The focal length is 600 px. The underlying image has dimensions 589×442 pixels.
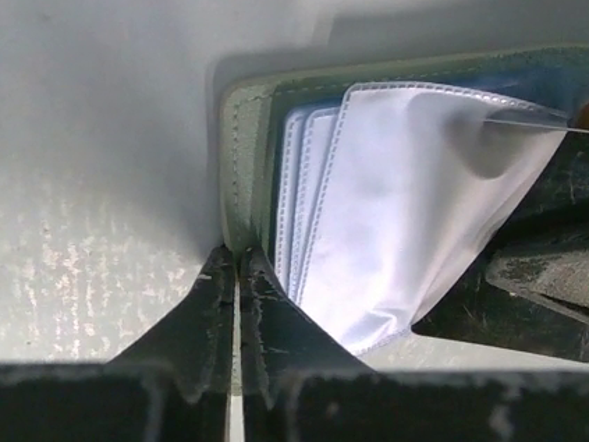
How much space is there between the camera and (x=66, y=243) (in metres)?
0.13

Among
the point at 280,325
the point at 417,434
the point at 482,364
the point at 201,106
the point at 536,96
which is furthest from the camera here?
the point at 482,364

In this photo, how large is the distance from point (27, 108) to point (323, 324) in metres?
0.10

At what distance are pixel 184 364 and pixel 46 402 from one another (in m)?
0.05

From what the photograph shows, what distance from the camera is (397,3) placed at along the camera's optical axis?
0.405 feet

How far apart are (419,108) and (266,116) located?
3.5 cm

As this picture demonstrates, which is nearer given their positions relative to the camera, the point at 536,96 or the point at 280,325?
the point at 280,325

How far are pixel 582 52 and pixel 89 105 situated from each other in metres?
0.12

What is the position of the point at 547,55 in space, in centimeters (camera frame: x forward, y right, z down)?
(14.6, 6.0, -4.0)

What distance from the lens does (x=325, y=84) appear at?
5.04 inches

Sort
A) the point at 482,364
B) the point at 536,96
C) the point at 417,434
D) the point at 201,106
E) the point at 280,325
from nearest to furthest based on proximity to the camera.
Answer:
the point at 417,434 → the point at 280,325 → the point at 201,106 → the point at 536,96 → the point at 482,364

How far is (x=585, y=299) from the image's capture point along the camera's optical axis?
157 mm

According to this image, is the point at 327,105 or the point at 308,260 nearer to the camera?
the point at 327,105

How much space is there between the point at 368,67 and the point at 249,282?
5.3 centimetres

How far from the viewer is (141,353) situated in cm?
8.3

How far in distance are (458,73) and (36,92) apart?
0.09 m

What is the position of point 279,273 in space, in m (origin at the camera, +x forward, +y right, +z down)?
(0.157, -0.004, 0.014)

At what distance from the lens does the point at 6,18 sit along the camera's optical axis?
0.313ft

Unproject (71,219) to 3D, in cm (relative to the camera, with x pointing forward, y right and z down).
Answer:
(12.7, -4.9, 0.0)

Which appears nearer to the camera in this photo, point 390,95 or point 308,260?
point 390,95

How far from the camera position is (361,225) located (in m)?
0.16

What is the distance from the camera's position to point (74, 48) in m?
0.10

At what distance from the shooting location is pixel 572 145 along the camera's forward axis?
153mm
